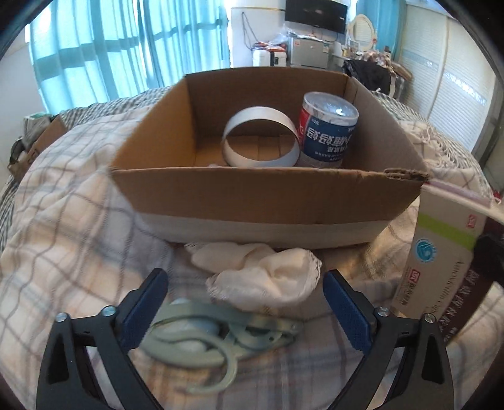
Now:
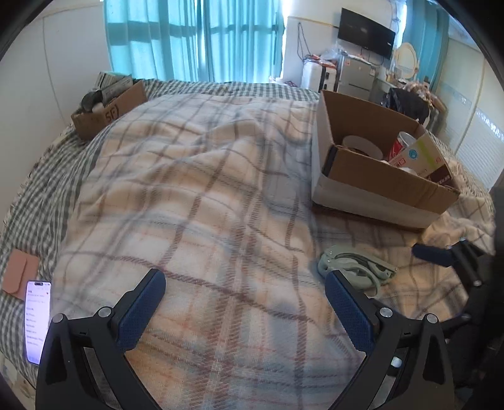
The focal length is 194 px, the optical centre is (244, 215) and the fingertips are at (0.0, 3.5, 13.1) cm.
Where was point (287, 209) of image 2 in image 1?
[119, 255]
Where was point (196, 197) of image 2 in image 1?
[34, 259]
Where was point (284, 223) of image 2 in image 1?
[115, 274]
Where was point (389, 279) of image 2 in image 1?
[282, 342]
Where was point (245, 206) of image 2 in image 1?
[77, 258]
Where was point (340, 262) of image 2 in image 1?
[165, 331]
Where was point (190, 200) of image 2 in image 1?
[31, 262]
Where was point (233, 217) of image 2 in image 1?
[54, 276]
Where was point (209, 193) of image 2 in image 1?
[49, 250]
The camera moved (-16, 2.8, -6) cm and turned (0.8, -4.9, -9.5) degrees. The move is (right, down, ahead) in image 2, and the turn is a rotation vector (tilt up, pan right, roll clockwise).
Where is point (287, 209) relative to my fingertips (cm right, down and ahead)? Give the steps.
In image 1: (119, 255)
Lens distortion: too large to triangulate
Depth by eye ≈ 22.2 cm
Right of the camera = (x - centre x) * depth / focal length = (287 - 244) * 22.2 / 194 = 4.9 cm
Down from the camera = (y - centre y) * depth / focal length = (209 - 215) * 22.2 / 194 = -0.7 cm
From the fingertips = (right, down, depth) - fingertips = (4.9, -0.7, 22.2) - (0.0, 3.5, 13.1) = (4.9, -4.2, 9.1) cm
Between the fingers? no
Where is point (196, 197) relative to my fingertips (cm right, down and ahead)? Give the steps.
In image 1: (34, 259)
Lens distortion: too large to triangulate
Depth by eye ≈ 17.7 cm
Right of the camera = (x - centre x) * depth / focal length = (196 - 244) * 17.7 / 194 = -4.4 cm
Down from the camera = (y - centre y) * depth / focal length = (197 - 215) * 17.7 / 194 = -1.6 cm
From the fingertips = (right, down, depth) - fingertips = (-4.4, -1.6, 17.7) - (0.0, 3.5, 13.1) = (-4.4, -5.1, 4.6) cm
Between the fingers? no
